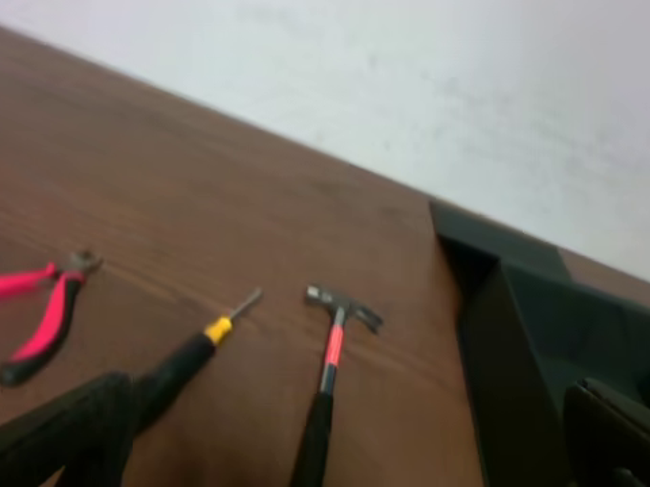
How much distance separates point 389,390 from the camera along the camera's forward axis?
1.033 feet

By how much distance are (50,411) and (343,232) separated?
0.398 meters

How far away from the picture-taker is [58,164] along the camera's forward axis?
40.0 cm

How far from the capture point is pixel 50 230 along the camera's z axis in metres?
0.334

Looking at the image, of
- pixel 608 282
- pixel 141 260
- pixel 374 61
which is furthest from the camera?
pixel 608 282

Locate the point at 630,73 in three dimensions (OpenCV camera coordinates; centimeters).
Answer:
(36.3, -20.2, 49.6)

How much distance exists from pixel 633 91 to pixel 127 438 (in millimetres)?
625

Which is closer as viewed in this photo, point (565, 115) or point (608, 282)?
point (565, 115)

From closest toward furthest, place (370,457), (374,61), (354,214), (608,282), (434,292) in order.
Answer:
(370,457)
(434,292)
(354,214)
(374,61)
(608,282)

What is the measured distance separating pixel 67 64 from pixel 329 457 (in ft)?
1.868

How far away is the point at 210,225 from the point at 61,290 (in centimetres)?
14.0

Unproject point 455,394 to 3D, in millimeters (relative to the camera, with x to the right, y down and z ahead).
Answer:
(101, 116, 332)

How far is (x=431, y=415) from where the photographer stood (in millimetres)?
308

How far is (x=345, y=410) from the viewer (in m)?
0.290

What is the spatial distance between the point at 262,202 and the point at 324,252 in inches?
3.50

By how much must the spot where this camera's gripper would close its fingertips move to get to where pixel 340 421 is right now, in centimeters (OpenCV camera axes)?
(0.5, 8.1, 18.7)

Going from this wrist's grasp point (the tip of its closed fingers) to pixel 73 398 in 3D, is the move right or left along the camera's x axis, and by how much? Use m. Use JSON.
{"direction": "left", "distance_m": 0.050}

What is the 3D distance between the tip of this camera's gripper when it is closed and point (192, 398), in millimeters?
196

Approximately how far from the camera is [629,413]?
7.2 centimetres

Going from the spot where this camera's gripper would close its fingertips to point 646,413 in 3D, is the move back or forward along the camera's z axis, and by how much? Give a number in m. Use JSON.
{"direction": "back", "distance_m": 0.024}

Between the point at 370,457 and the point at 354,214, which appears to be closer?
the point at 370,457

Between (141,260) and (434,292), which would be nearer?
(141,260)

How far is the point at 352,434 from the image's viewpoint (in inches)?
10.89

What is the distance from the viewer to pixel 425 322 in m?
0.389

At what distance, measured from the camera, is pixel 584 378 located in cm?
39.6

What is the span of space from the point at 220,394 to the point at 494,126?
470 mm

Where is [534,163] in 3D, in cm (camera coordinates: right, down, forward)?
(28.2, -10.8, 57.4)
